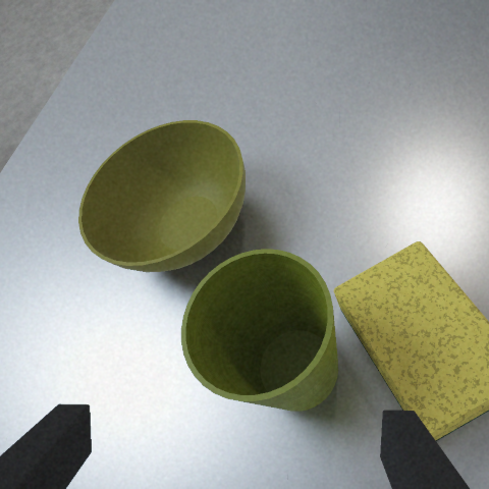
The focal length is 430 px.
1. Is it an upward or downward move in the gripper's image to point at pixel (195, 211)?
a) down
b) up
b
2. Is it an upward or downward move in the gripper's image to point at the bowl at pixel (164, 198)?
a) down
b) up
b
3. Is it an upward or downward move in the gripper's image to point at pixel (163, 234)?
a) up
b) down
a
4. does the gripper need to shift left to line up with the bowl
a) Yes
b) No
a
